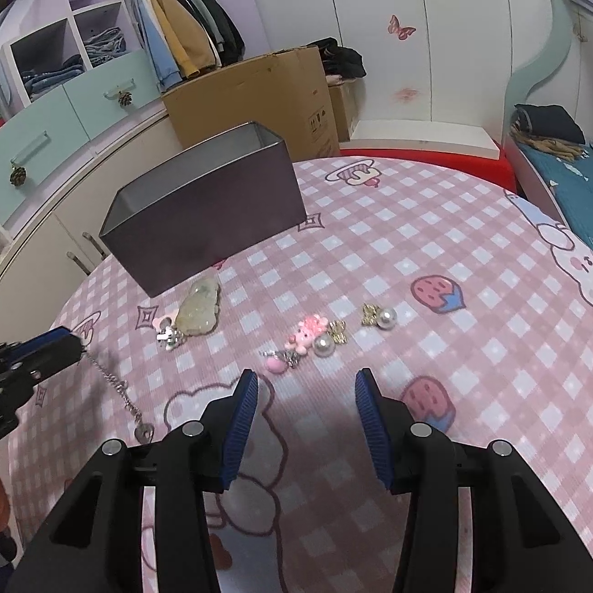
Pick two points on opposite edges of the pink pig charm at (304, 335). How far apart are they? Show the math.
Real size: about 2.4 cm
Endpoints: (293, 349), (320, 316)
Apparent size = sqrt((320 - 293)^2 + (349 - 316)^2) = 43 px
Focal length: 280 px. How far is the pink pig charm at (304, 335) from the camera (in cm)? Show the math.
Distance = focal length * real size / apparent size = 280 * 2.4 / 43 = 15.6 cm
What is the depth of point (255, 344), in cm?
15.7
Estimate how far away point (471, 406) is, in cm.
11.0
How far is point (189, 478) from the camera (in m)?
0.056
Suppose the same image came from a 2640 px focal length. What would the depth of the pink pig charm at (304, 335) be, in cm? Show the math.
Distance = focal length * real size / apparent size = 2640 * 2.4 / 43 = 147.3 cm
